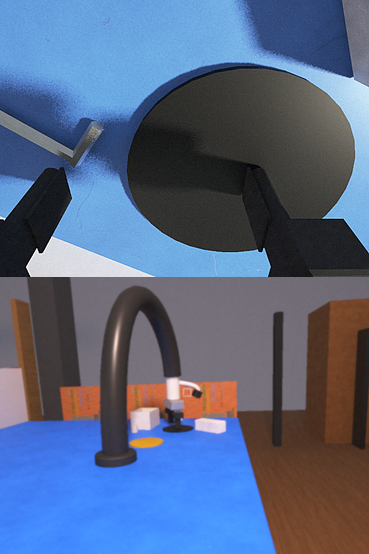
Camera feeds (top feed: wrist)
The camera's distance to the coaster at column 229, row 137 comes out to 103 mm.
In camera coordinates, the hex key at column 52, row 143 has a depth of 105 mm.
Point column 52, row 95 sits 99 mm from the camera.
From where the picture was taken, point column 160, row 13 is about 84 mm away.
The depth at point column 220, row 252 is 144 mm.
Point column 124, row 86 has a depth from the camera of 97 mm.
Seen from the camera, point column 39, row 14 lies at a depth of 85 mm.
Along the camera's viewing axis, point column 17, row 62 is 93 mm out.
